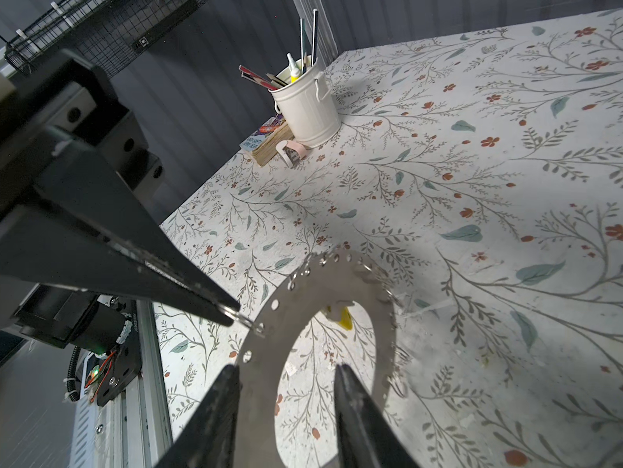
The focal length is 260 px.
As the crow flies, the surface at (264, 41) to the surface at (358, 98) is 0.339 m.
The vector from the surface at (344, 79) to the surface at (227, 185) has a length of 0.354 m.
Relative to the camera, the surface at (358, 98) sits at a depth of 0.527 m.
